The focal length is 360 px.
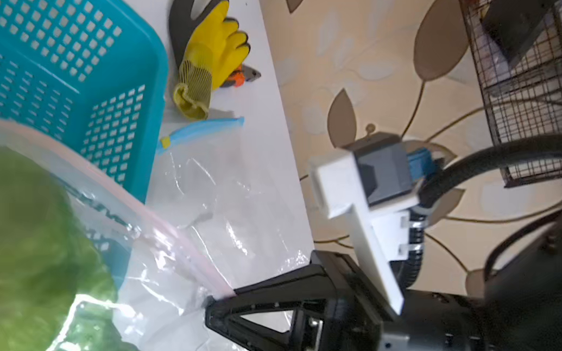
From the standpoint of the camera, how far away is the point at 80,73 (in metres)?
0.375

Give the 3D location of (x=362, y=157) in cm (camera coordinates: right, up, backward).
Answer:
(4.2, 0.8, -22.1)

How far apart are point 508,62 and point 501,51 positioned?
1.7 centimetres

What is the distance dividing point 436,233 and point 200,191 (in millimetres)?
446

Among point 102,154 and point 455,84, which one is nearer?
point 102,154

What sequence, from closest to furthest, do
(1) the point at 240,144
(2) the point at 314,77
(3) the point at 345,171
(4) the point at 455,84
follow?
1. (3) the point at 345,171
2. (1) the point at 240,144
3. (4) the point at 455,84
4. (2) the point at 314,77

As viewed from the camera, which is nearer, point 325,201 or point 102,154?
point 325,201

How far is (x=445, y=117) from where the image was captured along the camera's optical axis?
0.718m

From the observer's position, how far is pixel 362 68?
78.1cm

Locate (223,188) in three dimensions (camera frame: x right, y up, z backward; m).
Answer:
(-0.089, -0.019, -0.553)

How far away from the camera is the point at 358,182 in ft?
0.692

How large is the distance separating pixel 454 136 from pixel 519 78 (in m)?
0.131

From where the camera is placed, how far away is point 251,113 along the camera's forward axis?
2.202 feet

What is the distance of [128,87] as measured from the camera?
373 mm

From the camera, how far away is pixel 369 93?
2.549 feet

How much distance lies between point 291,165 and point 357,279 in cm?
51.0

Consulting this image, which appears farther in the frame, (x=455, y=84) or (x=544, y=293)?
(x=455, y=84)

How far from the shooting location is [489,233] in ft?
2.268

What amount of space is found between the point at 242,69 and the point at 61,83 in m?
0.332

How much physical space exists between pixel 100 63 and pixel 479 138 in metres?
0.594

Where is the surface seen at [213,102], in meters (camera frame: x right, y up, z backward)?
(-0.109, 0.106, -0.583)

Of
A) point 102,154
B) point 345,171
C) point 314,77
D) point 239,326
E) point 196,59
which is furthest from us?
point 314,77

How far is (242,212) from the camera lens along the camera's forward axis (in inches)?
22.80
